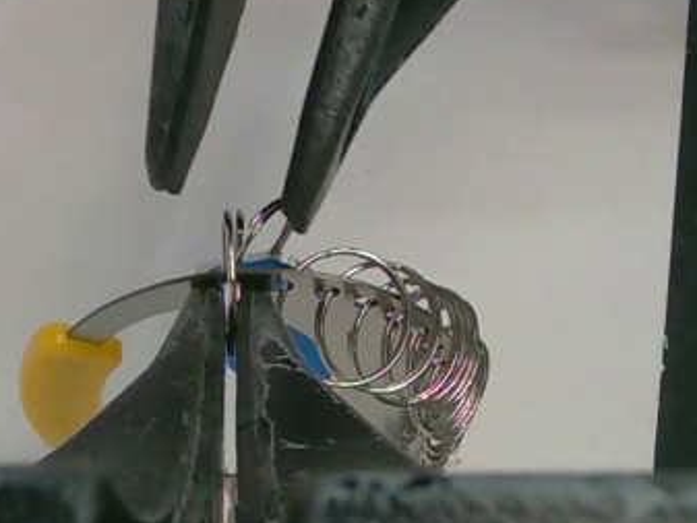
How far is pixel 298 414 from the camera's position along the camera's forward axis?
94 mm

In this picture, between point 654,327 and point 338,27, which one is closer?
point 338,27

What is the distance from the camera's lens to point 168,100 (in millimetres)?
132

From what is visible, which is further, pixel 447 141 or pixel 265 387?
pixel 447 141

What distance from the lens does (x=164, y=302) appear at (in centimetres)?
15.4

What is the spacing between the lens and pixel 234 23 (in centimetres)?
14.9

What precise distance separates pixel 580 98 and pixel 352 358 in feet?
1.061

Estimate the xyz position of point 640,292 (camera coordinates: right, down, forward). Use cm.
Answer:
(11.7, 1.2, 38.2)

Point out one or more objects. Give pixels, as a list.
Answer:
- keyring [137, 309]

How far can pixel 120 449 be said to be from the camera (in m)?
0.083

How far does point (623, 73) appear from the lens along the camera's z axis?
0.451m

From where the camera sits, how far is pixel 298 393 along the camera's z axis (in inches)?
3.96

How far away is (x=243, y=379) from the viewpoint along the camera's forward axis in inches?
4.18

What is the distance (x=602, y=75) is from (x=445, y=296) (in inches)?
12.63

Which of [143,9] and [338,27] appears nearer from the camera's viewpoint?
[338,27]

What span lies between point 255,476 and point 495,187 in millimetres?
359

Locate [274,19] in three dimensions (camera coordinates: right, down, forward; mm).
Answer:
(-46, -145, 525)

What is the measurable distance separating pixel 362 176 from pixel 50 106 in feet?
0.684
